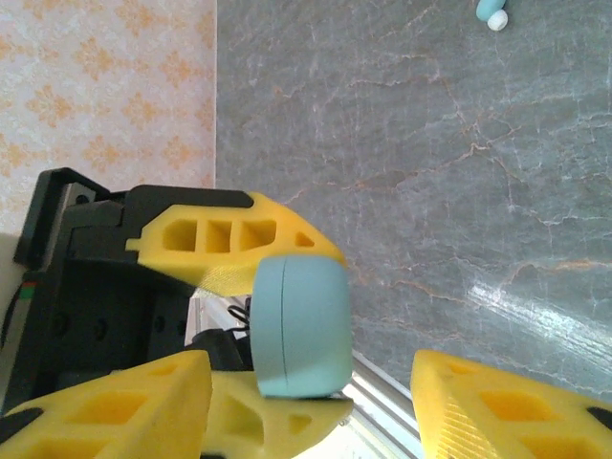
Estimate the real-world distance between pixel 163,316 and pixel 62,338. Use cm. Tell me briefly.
Straight-line distance, pixel 163,316 to pixel 62,338: 4.3 centimetres.

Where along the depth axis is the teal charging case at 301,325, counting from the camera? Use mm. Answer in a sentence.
The range from the camera to the teal charging case at 301,325 is 95 millimetres.

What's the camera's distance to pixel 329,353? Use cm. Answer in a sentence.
Pixel 329,353 appears at a camera distance of 9.5 centimetres.

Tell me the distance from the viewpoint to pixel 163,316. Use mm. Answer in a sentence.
In this image, the depth of pixel 163,316 is roughly 149 millimetres.

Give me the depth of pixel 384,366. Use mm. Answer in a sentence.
The distance from the camera to pixel 384,366 is 391 millimetres.

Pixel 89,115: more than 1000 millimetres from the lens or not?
no

